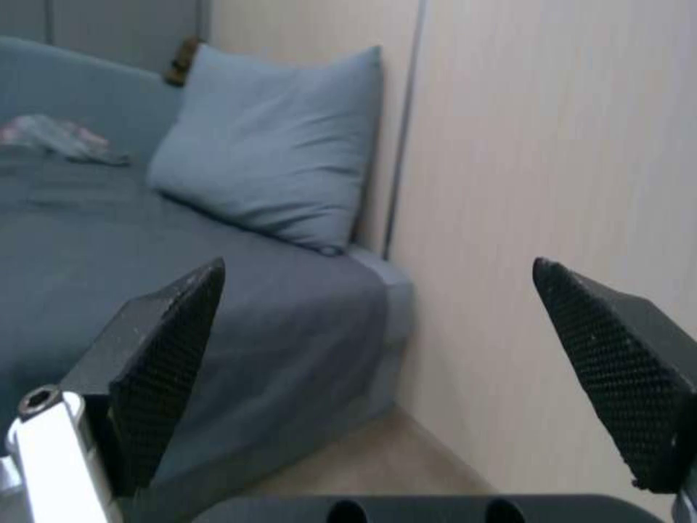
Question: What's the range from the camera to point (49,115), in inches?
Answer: From the lens, point (49,115) is about 55.4 inches away.

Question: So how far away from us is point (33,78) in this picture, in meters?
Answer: The estimated depth of point (33,78) from the camera is 1.358 meters.

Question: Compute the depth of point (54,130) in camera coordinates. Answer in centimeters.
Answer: The camera sees point (54,130) at a depth of 142.6 centimeters.

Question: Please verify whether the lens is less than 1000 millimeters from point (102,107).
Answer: no

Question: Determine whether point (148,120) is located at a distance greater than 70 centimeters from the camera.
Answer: yes

